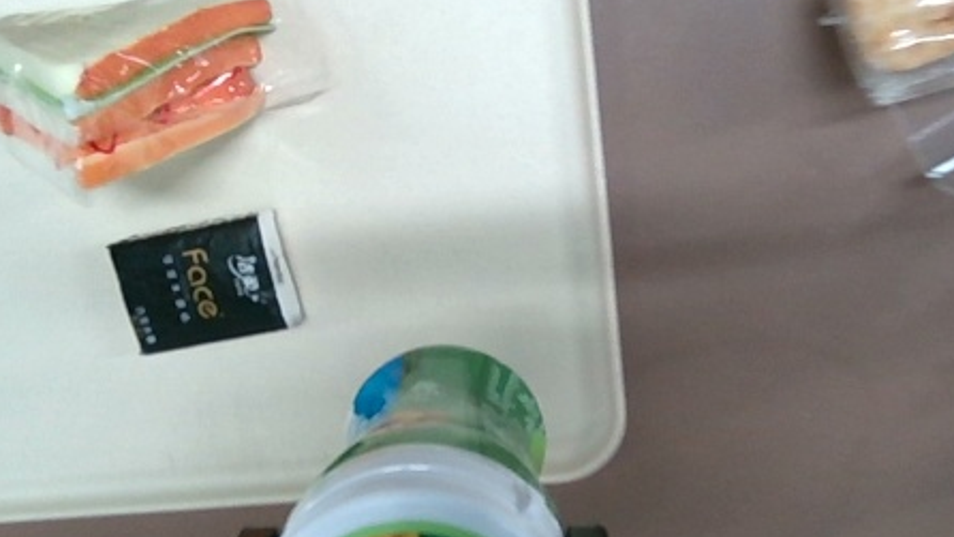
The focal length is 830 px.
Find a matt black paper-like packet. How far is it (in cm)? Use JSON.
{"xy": [210, 283], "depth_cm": 36.7}
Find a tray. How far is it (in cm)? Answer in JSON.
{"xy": [435, 189], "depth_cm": 37.8}
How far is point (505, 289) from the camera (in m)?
0.387
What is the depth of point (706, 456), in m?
0.402
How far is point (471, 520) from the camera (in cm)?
13.1
